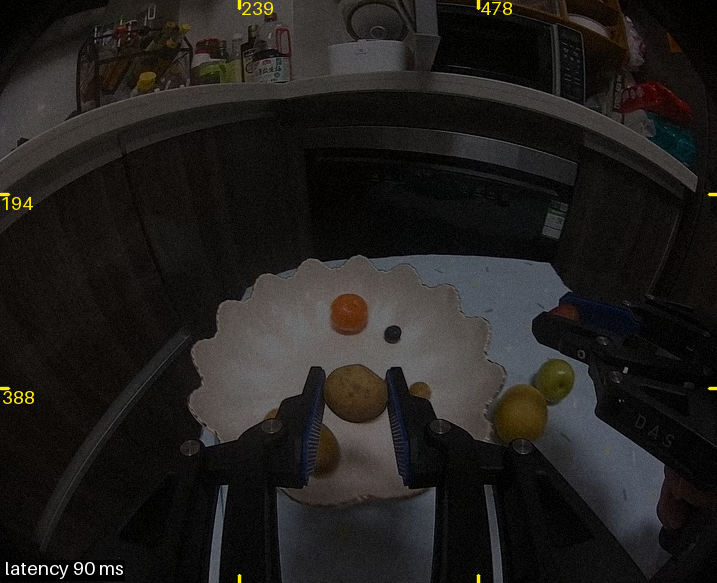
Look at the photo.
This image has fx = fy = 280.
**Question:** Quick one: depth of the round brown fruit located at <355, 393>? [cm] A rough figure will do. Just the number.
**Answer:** 10

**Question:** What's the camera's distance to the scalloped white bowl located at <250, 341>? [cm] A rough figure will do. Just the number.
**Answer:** 28

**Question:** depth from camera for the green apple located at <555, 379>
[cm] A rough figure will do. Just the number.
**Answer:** 22

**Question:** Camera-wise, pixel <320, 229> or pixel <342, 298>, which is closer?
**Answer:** pixel <342, 298>

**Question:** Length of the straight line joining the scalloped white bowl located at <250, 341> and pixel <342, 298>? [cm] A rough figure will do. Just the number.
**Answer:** 11

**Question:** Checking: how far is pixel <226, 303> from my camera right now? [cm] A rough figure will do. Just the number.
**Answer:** 27

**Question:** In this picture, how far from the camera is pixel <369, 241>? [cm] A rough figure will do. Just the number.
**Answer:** 65

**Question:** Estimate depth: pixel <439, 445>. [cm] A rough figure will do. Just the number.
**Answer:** 7

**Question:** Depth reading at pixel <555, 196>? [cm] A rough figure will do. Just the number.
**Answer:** 40

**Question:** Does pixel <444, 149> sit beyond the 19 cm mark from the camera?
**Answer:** yes

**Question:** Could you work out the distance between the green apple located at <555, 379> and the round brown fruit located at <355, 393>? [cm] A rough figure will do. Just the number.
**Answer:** 25

